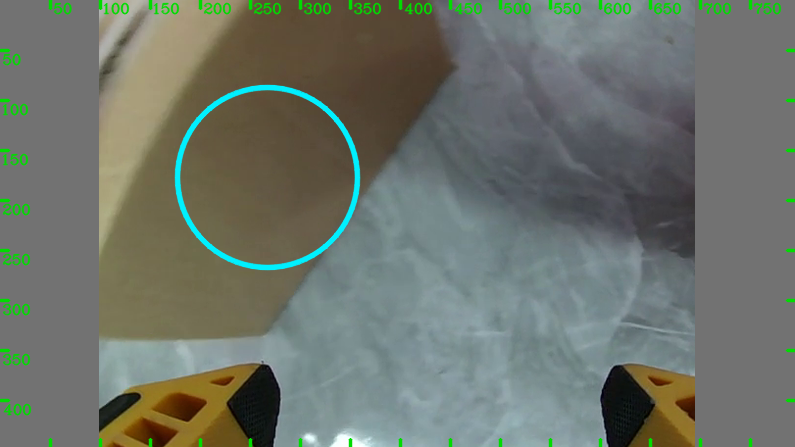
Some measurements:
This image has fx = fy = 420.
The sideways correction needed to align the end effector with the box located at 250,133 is 0.077 m to the left.
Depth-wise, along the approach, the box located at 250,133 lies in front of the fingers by 0.088 m.
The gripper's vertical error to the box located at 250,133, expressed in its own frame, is 0.033 m up.
